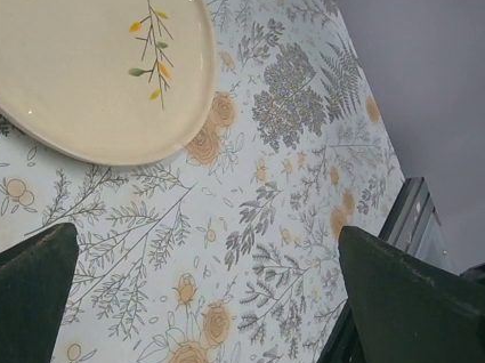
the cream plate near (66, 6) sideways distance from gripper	9 centimeters to the left
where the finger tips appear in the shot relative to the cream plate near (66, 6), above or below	below
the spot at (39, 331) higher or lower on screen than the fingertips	lower
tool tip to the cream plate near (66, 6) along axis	18 centimeters
